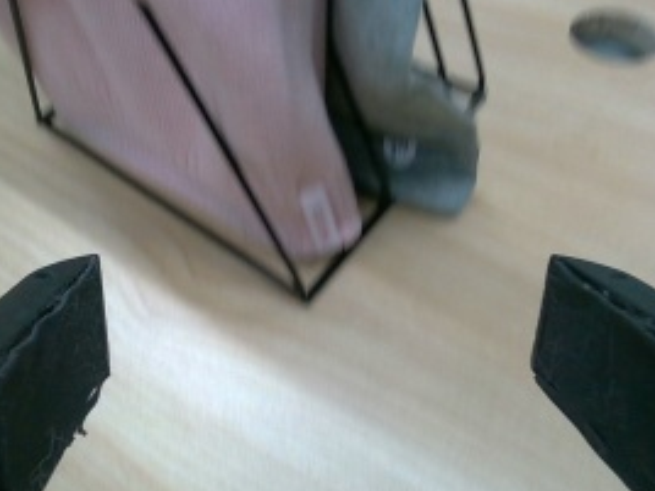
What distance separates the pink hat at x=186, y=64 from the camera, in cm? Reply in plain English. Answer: Looking through the camera, the pink hat at x=186, y=64 is about 16.2 cm away.
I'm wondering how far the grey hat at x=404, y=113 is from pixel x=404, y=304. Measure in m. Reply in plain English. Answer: The distance from pixel x=404, y=304 to the grey hat at x=404, y=113 is 0.077 m.
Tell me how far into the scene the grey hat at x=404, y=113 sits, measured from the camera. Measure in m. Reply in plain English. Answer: The estimated depth of the grey hat at x=404, y=113 from the camera is 0.213 m.
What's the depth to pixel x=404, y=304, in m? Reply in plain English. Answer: Measured from the camera, pixel x=404, y=304 is 0.223 m away.
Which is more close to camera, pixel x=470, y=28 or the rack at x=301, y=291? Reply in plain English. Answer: Between pixel x=470, y=28 and the rack at x=301, y=291, the one that comes first in depth is the rack at x=301, y=291.
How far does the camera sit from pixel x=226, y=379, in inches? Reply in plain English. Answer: Along the camera's viewing axis, pixel x=226, y=379 is 8.0 in out.
